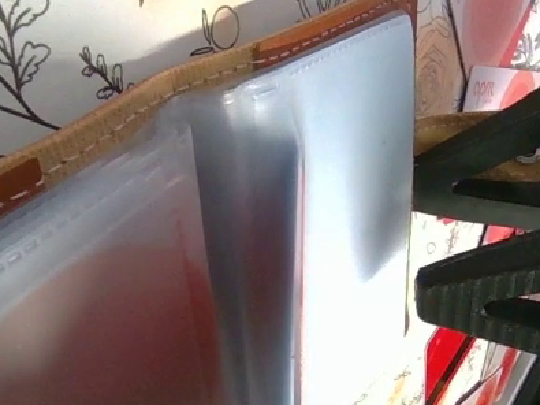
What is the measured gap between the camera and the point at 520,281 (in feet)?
0.40

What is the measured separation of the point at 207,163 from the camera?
9.3cm

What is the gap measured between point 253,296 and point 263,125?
0.03 metres

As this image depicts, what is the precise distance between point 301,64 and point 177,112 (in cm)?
2.6

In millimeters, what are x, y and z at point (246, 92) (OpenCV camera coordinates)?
(-4, -17, 96)

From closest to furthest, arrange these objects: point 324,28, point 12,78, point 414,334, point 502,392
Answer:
point 12,78, point 324,28, point 414,334, point 502,392

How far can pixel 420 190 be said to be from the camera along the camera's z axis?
0.532 ft

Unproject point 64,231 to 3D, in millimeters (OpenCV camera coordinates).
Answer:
(-25, 4, 74)

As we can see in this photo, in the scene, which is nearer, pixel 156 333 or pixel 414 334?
pixel 156 333

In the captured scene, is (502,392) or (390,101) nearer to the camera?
(390,101)

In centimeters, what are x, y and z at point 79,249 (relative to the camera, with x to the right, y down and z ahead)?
(-2.4, 0.6, 7.5)

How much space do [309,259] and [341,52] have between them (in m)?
0.04

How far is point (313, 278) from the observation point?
0.12 meters

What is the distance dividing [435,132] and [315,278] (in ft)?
0.21

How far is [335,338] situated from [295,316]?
3.2cm

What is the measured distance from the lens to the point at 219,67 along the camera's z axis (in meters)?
0.10

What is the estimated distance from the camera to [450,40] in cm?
17.4

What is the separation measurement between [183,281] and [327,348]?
5.7 cm

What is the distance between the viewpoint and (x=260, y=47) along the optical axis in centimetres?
10.2

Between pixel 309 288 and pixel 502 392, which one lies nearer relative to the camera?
pixel 309 288

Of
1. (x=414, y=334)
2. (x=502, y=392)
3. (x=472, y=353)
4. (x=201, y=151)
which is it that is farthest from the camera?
(x=502, y=392)

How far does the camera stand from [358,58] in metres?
0.12

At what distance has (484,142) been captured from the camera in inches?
5.94
